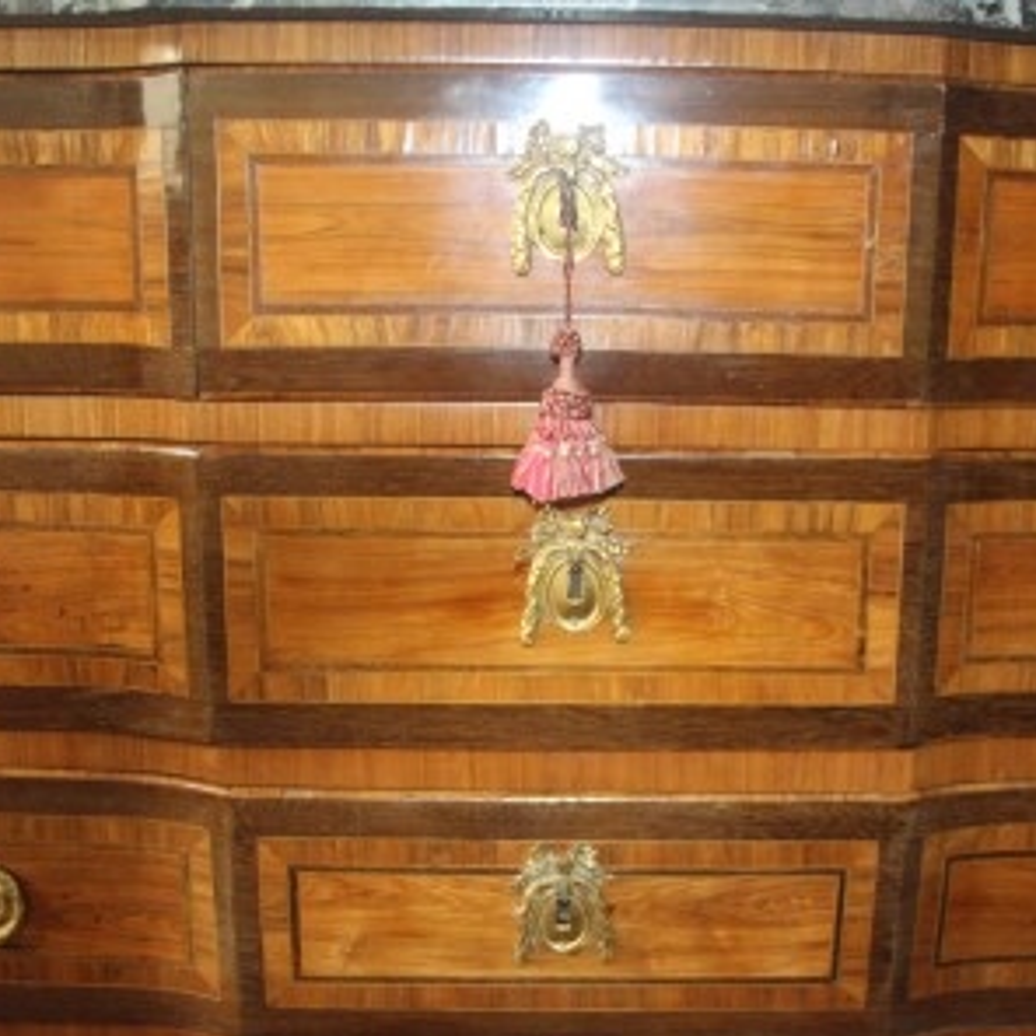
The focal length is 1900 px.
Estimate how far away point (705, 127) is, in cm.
126.3
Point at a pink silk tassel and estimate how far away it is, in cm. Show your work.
Position in the image: (565, 439)
Edge pixels: (561, 502), (568, 330)
Apparent span = sqrt((568 - 561)**2 + (502 - 330)**2) = 172 px
True span ~ 11.3 cm
Depth = focal length * true span / apparent span = 1900 * 11.3 / 172 = 124.8 cm
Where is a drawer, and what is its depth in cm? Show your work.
Position in the image: (505, 246)
Edge pixels: (204, 204), (904, 239)
Apparent span = sqrt((904 - 204)**2 + (239 - 204)**2) = 701 px
True span ~ 47.2 cm
Depth = focal length * true span / apparent span = 1900 * 47.2 / 701 = 127.9 cm
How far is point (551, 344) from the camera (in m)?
1.285
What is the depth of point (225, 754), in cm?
135.8
